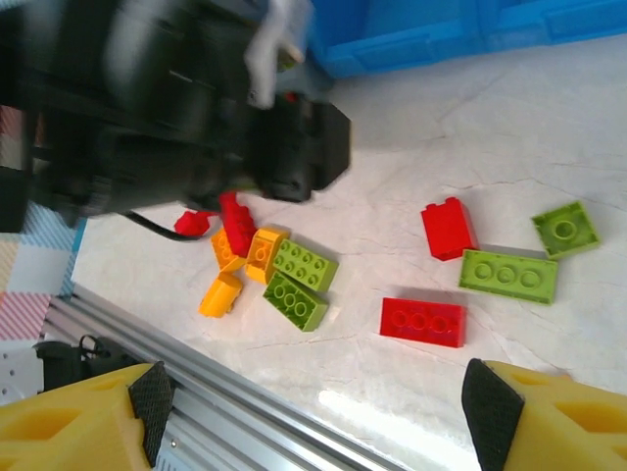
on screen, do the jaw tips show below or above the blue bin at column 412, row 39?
below
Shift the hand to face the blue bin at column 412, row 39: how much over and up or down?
right 83 mm / up 79 mm
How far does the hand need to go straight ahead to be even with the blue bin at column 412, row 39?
290 mm
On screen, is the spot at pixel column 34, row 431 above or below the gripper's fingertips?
below
